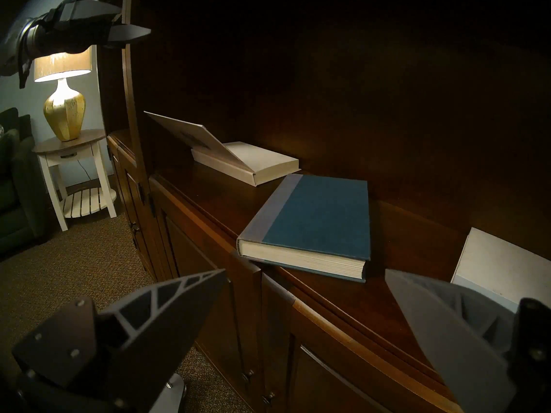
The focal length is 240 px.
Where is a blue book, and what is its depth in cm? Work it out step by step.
Position in the image: (311, 227)
Edge pixels: (258, 212), (369, 232)
Apparent size = sqrt((369 - 258)^2 + (232 - 212)^2) = 113 px
Actual size: about 16.0 cm
Depth = focal length * actual size / apparent size = 240 * 16.0 / 113 = 34.0 cm
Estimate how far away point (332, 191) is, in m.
0.428
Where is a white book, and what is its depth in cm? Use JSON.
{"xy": [255, 165], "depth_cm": 51.5}
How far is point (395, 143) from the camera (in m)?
0.430
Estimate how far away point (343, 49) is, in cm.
42.8
